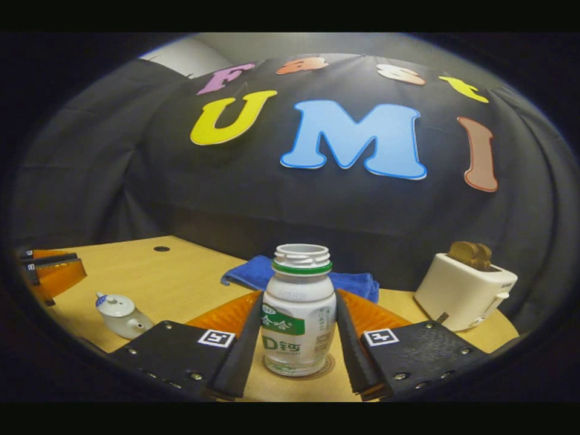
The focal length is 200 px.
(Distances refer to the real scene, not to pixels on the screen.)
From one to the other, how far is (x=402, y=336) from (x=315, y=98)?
24.36 inches

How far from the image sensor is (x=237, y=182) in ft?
1.884

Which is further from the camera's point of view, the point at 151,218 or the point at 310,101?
the point at 151,218

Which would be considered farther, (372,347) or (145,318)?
(145,318)

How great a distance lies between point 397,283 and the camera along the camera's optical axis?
0.418m

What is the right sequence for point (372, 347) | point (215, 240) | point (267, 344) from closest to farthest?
1. point (372, 347)
2. point (267, 344)
3. point (215, 240)

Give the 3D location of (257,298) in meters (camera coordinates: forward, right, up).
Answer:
(0.127, -0.023, -0.064)

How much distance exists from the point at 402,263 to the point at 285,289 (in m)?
0.406

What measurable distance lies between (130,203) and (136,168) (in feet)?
0.644

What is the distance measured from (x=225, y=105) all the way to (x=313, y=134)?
0.409 meters

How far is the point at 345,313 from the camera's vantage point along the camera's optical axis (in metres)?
0.103

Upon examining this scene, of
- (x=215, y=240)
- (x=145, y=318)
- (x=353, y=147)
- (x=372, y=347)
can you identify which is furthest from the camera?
(x=215, y=240)

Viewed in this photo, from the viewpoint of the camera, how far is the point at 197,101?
66.1 centimetres

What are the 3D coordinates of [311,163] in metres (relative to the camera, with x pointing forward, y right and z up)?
(0.480, 0.053, 0.155)

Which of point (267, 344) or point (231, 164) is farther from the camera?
point (231, 164)

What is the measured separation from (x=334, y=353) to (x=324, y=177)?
1.356 feet

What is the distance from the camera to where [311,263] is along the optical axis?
0.117 metres

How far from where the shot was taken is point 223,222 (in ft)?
1.963

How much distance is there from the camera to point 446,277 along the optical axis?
26.3cm

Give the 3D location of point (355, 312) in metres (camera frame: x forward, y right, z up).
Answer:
(0.103, 0.040, -0.064)

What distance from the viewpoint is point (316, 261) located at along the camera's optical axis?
11.8 cm

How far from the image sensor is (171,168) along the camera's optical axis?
2.295 feet

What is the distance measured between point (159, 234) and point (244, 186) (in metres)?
0.495
